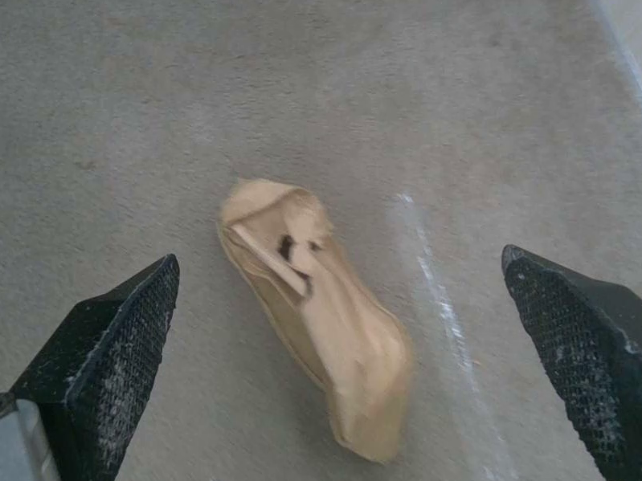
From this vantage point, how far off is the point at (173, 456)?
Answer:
28.3 centimeters.
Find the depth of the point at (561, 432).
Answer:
39.0 centimeters.
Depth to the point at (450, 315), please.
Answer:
38.2 centimeters.
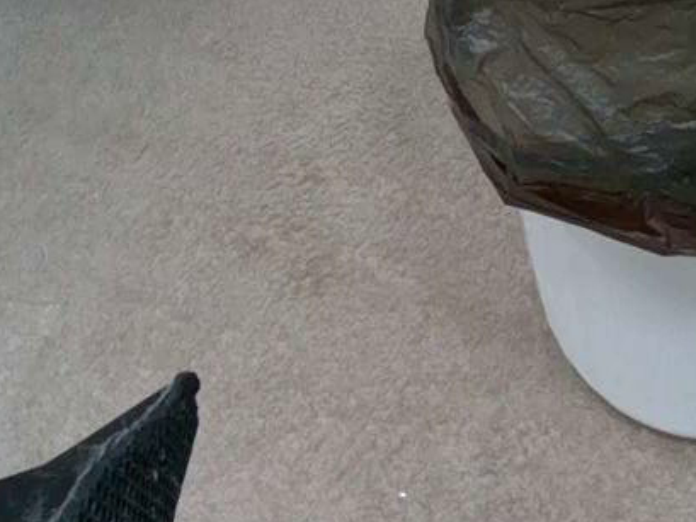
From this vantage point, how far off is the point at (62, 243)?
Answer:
65.1 centimeters.
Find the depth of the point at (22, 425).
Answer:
56.1 centimeters.
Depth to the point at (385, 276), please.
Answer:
53.1 centimeters.
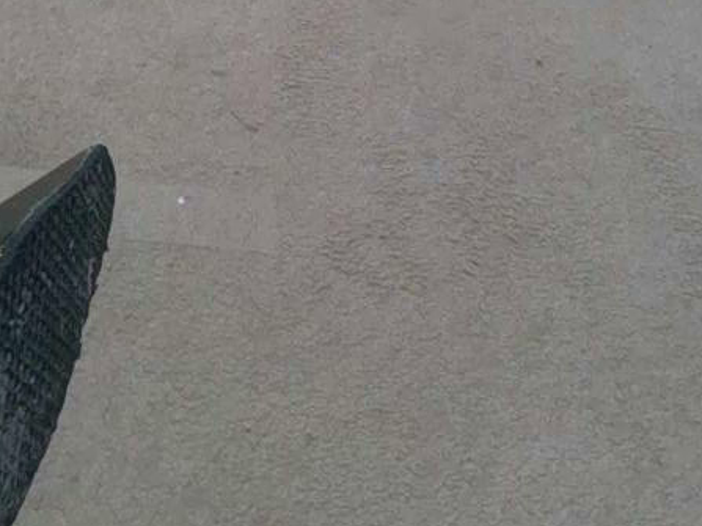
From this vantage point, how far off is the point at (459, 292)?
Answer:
52.1 centimeters.
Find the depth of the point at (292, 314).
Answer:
50.1 centimeters.
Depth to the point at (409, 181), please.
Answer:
58.5 centimeters.
